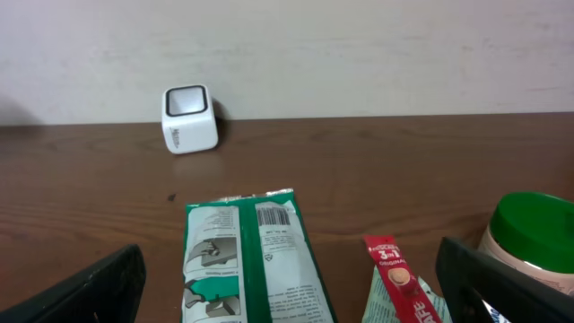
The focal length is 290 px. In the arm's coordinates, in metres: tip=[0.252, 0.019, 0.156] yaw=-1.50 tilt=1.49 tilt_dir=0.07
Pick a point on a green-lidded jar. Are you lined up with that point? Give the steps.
Green-lidded jar: pixel (534, 238)
Where the gripper would land if lowered vertically: below the picture
Offset right in the picture ≈ 0.173 m
Offset up in the picture ≈ 0.088 m
Picture right, in the arm's axes = (cos(yaw), sin(yaw)) = (cos(-1.50), sin(-1.50)) = (0.071, -0.997)
Picture up, in the arm's axes = (-sin(yaw), cos(yaw)) = (0.997, 0.071)
Move = offset right × picture right + offset up × picture up = 0.173 × (0.071, -0.997) + 0.088 × (0.997, 0.071) = (0.100, -0.166) m
Goal = tip + move = (0.252, 0.019) + (0.100, -0.166) = (0.352, -0.147) m
Distance to move = √(0.100² + (-0.166)²) = 0.194 m
Lined up (within 0.02 m)? 0.194 ≥ 0.02, so no
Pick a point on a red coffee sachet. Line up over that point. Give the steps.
Red coffee sachet: pixel (394, 278)
Where the gripper would land if lowered vertically: below the picture
Offset right in the picture ≈ 0.081 m
Offset up in the picture ≈ 0.097 m
Picture right, in the arm's axes = (cos(yaw), sin(yaw)) = (cos(-1.50), sin(-1.50)) = (0.071, -0.997)
Picture up, in the arm's axes = (-sin(yaw), cos(yaw)) = (0.997, 0.071)
Move = offset right × picture right + offset up × picture up = 0.081 × (0.071, -0.997) + 0.097 × (0.997, 0.071) = (0.102, -0.074) m
Goal = tip + move = (0.252, 0.019) + (0.102, -0.074) = (0.354, -0.055) m
Distance to move = √(0.102² + (-0.074)²) = 0.126 m
Already lined up (within 0.02 m)? 0.126 ≥ 0.02, so no
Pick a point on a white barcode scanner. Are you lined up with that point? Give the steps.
White barcode scanner: pixel (187, 118)
Where the gripper would land if lowered vertically: below the picture
Offset right in the picture ≈ -0.170 m
Offset up in the picture ≈ 0.391 m
Picture right, in the arm's axes = (cos(yaw), sin(yaw)) = (cos(-1.50), sin(-1.50)) = (0.071, -0.997)
Picture up, in the arm's axes = (-sin(yaw), cos(yaw)) = (0.997, 0.071)
Move = offset right × picture right + offset up × picture up = -0.170 × (0.071, -0.997) + 0.391 × (0.997, 0.071) = (0.378, 0.197) m
Goal = tip + move = (0.252, 0.019) + (0.378, 0.197) = (0.630, 0.216) m
Distance to move = √(0.378² + 0.197²) = 0.426 m
Lined up (within 0.02 m)? 0.426 ≥ 0.02, so no
